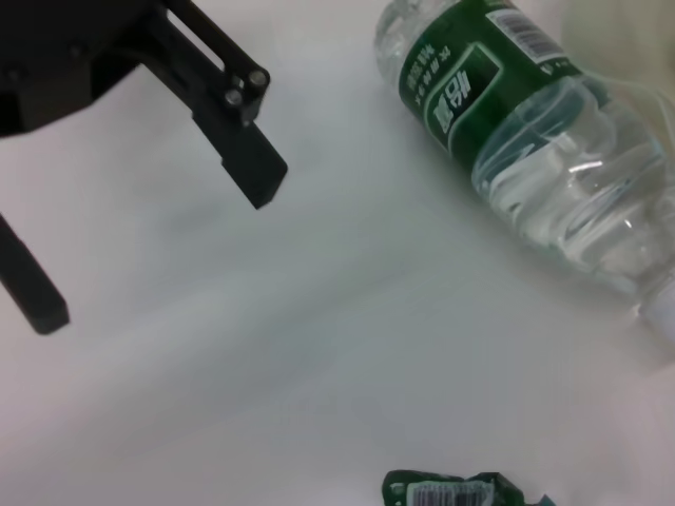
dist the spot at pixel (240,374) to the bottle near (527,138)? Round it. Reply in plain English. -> 15cm or so.
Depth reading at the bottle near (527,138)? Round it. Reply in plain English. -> Roughly 22cm from the viewpoint.
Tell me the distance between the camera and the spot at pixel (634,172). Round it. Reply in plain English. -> 21cm.
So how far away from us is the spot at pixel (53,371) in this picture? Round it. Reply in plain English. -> Approximately 28cm.
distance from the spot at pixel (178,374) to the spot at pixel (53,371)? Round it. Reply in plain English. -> Looks like 6cm.
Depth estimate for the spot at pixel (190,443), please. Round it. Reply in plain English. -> Maybe 26cm.
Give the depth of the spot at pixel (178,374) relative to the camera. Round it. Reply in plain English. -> About 27cm.
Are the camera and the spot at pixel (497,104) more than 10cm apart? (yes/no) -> yes
